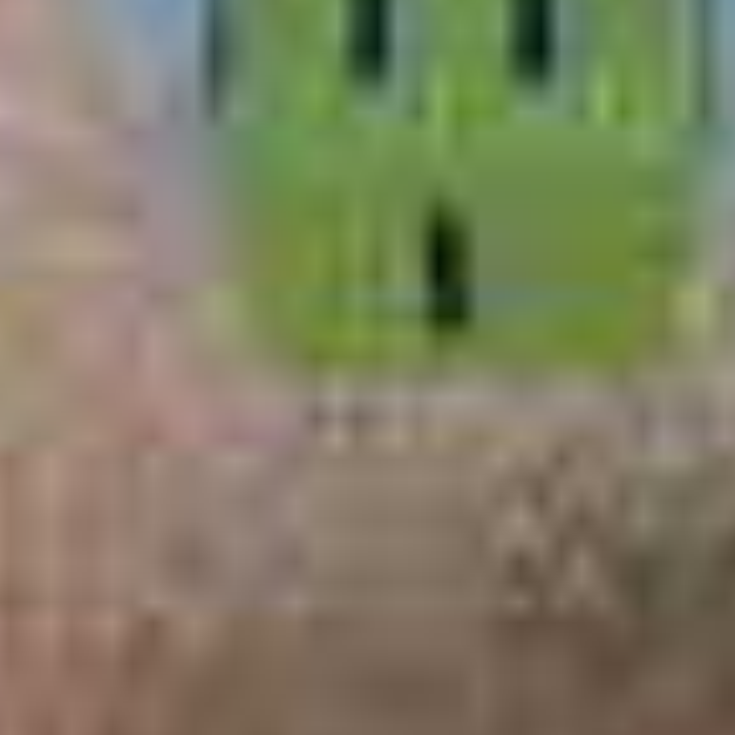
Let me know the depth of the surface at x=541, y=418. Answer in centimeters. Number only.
26.0
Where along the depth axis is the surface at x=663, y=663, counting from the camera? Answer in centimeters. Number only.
24.2
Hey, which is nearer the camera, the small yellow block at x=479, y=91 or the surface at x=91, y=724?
small yellow block at x=479, y=91
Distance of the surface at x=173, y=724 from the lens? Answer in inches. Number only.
9.5
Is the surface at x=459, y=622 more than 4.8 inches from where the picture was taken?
yes
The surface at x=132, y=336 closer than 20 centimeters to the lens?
no
